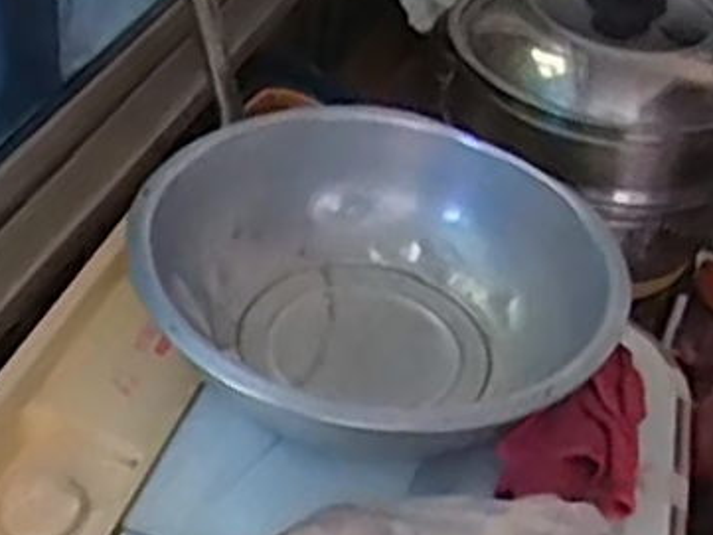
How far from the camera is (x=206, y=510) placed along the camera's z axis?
78.0cm

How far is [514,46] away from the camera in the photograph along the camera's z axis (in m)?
1.056

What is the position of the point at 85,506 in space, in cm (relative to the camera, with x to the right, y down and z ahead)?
(-16.6, 14.7, 75.0)

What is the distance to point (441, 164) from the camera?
35.81 inches

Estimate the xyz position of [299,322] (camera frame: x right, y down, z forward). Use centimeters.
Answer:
(-4.1, 4.1, 89.2)

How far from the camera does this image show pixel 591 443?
79.4 cm

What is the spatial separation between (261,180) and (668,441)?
34.9 centimetres

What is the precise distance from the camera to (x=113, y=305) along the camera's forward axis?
839mm

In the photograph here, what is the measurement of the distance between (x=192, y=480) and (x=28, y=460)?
10.3 centimetres

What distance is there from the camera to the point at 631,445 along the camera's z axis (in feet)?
2.674

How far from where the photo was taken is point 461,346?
90.0cm

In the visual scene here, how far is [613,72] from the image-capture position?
3.360 ft

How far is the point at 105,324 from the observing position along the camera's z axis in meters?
0.833

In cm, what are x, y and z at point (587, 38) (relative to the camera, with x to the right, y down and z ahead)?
(20.0, -19.8, 104.2)

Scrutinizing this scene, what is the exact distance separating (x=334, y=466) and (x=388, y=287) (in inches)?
8.09
